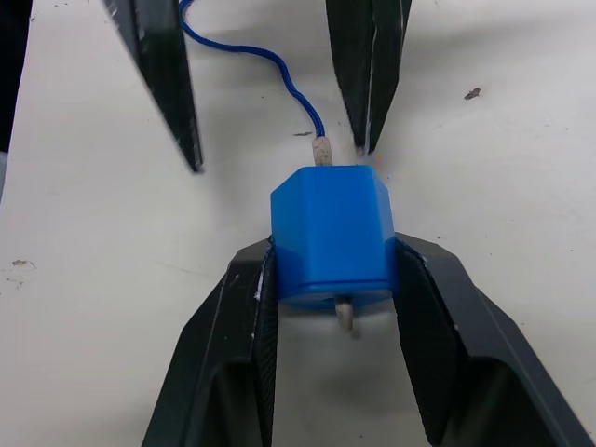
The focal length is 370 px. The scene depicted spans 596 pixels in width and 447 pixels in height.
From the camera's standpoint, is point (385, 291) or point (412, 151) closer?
point (385, 291)

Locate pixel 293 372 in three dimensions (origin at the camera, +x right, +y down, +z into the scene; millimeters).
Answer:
(-1, 39, 93)

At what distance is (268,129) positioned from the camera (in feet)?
0.416

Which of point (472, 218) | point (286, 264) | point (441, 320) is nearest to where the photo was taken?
point (441, 320)

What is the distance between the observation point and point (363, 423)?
0.085m

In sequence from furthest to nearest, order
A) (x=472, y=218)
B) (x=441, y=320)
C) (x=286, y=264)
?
(x=472, y=218), (x=286, y=264), (x=441, y=320)

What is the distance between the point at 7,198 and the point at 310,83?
11.2cm

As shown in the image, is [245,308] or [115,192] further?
[115,192]

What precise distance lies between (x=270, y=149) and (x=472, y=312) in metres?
0.083

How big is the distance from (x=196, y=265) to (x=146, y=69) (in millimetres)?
55

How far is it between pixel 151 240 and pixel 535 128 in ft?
0.435

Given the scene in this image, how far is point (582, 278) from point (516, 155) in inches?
1.69

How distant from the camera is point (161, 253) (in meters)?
0.110

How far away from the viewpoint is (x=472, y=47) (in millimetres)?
139

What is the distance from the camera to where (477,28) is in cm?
14.3

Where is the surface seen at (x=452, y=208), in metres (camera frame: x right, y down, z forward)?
(0.047, -0.004, 0.111)

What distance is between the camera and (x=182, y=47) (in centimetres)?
7.8

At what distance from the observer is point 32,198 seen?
121 millimetres

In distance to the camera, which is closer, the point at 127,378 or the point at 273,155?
the point at 127,378

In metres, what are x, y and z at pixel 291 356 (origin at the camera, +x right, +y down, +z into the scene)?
(-0.002, 0.035, 0.094)

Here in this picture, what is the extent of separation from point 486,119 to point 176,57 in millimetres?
103

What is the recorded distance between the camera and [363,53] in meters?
0.091

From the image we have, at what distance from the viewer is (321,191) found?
8.6 centimetres
